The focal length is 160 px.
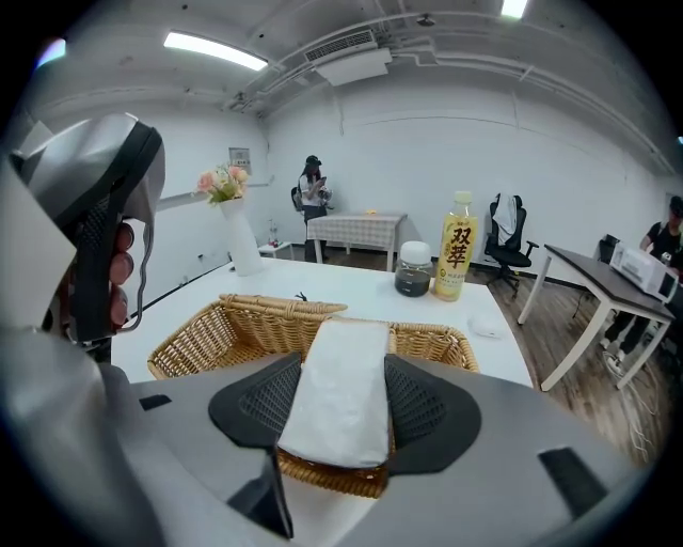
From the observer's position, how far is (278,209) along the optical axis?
3.146 meters

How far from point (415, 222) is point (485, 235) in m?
1.025

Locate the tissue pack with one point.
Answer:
(339, 390)

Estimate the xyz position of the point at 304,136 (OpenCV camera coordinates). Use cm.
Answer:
(-63.8, -242.1, 224.1)

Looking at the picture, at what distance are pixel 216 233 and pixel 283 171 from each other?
5.576ft

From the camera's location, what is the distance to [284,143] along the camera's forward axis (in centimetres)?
244.5

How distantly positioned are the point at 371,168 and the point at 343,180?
0.495 meters

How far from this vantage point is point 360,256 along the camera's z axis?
9.069 ft

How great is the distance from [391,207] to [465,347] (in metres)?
2.470

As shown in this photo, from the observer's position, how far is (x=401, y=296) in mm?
316

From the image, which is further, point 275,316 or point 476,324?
point 476,324

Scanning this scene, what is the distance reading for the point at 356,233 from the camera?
1.648 metres

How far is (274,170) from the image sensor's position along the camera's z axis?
2776 millimetres

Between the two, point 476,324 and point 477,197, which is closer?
point 476,324

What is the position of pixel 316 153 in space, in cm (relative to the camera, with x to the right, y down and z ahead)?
(-42.2, -206.1, 231.0)

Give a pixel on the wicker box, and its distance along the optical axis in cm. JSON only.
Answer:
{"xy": [215, 335], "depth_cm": 18.4}

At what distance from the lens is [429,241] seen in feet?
7.228

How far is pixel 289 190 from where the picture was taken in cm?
283.3

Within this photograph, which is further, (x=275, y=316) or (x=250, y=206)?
(x=250, y=206)
